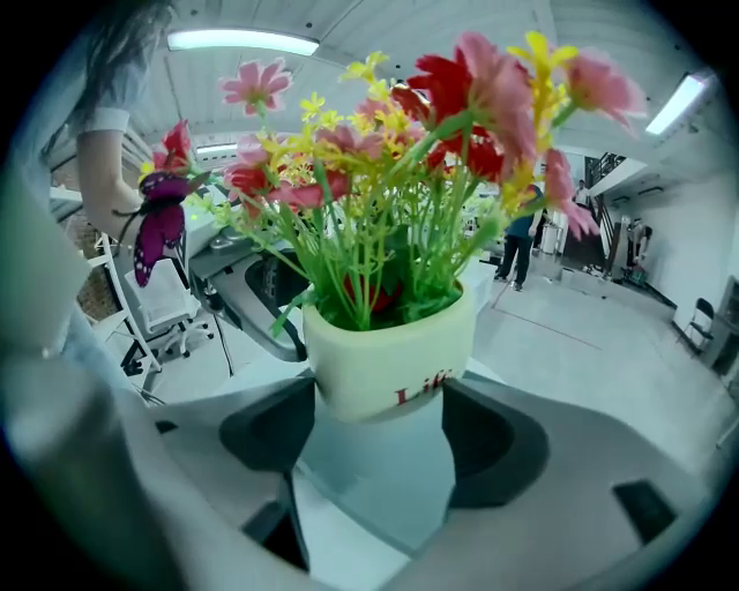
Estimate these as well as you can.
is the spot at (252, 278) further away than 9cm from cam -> yes
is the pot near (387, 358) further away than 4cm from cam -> yes
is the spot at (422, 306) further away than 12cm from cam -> no
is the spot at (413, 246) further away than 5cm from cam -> yes
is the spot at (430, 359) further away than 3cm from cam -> yes
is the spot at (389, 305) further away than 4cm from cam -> yes
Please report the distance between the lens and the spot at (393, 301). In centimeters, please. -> 8.6
